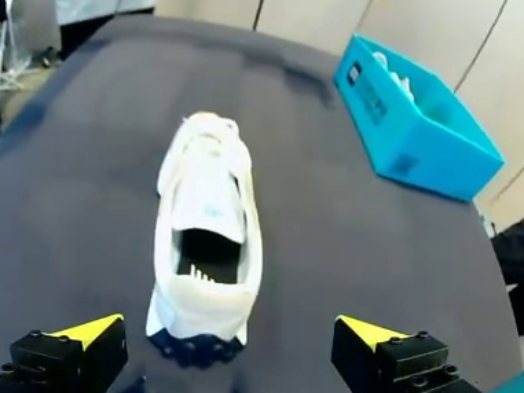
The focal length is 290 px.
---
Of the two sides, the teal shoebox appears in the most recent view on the right.
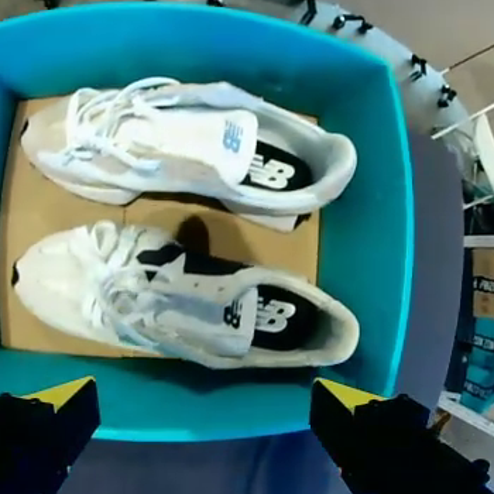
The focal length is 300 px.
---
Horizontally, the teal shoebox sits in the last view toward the left.
